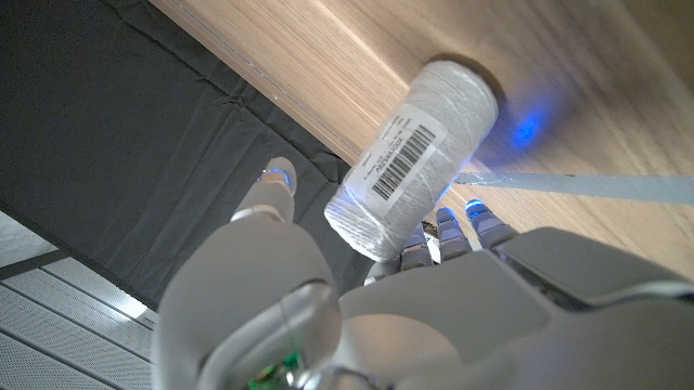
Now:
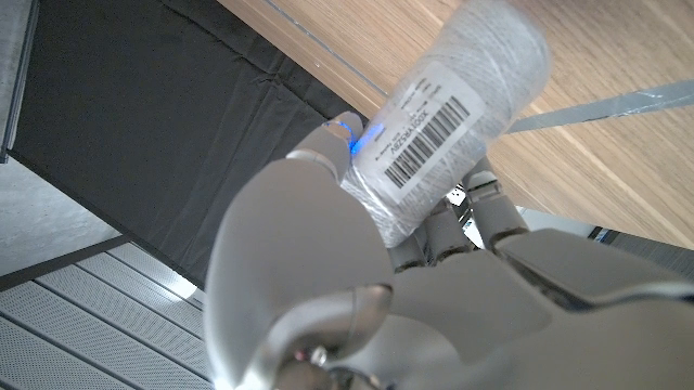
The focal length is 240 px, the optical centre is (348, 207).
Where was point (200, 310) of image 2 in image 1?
[150, 330]
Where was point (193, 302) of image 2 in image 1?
[143, 322]
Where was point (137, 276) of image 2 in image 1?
[77, 295]
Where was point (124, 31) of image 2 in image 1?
[77, 42]
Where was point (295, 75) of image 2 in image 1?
[257, 100]
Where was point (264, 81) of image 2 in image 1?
[226, 103]
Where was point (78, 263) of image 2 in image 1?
[4, 281]
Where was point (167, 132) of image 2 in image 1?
[120, 146]
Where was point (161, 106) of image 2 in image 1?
[115, 120]
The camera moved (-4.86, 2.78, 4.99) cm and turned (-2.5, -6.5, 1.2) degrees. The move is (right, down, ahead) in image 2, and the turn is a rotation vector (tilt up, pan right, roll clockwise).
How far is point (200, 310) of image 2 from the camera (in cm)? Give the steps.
Same point in image 1: (150, 330)
Lens distortion: small, but non-square pixels can throw off triangulation
Estimated depth ≈ 174.1 cm
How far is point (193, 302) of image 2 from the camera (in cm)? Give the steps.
Same point in image 1: (143, 322)
Lens distortion: small, but non-square pixels can throw off triangulation
Estimated depth ≈ 175.5 cm
